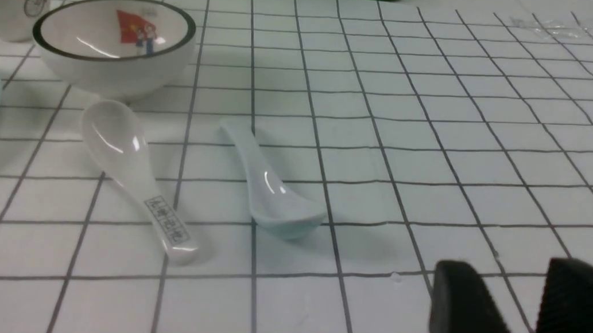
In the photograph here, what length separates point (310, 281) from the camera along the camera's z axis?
0.982ft

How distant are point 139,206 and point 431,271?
18.7cm

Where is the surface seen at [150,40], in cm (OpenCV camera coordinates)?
(-12.5, -10.8, 45.4)

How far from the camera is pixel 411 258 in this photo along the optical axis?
0.32m

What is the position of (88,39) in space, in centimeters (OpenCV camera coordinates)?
(-17.2, -10.5, 44.1)

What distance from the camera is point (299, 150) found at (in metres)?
0.40

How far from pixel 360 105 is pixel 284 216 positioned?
163mm

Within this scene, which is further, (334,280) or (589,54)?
(589,54)

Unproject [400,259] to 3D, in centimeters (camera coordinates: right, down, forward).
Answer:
(6.4, 5.7, 31.7)

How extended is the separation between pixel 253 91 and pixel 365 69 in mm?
120

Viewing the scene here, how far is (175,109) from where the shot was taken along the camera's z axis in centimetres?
42.7

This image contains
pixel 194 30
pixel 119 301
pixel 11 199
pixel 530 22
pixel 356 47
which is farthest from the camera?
pixel 530 22

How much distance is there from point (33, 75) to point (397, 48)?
34.8 centimetres

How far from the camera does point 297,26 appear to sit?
0.58m

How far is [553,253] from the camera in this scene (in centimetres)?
33.2

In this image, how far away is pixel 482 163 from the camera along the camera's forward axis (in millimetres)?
402

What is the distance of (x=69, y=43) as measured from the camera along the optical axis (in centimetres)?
42.4

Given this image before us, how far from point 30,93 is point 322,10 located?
33.1cm

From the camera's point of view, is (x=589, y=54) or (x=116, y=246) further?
(x=589, y=54)

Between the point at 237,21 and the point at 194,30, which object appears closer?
the point at 194,30

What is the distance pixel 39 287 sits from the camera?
284 millimetres

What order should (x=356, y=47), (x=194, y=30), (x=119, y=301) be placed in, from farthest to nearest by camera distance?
(x=356, y=47)
(x=194, y=30)
(x=119, y=301)

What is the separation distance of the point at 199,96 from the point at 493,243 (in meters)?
0.26
